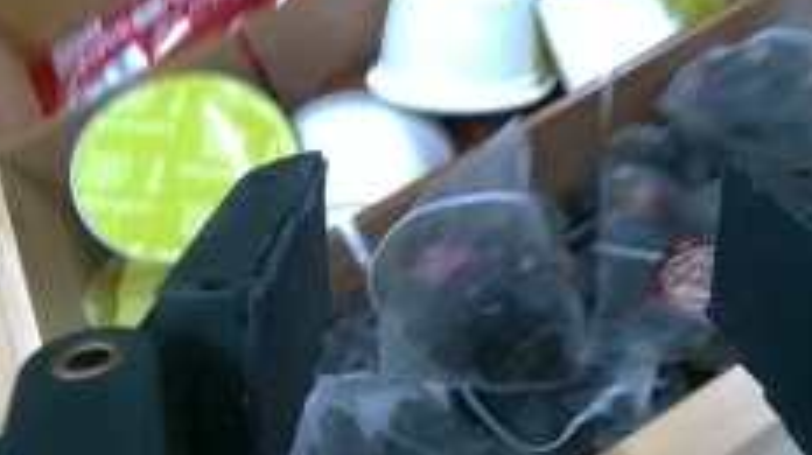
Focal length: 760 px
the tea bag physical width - 0.038 metres
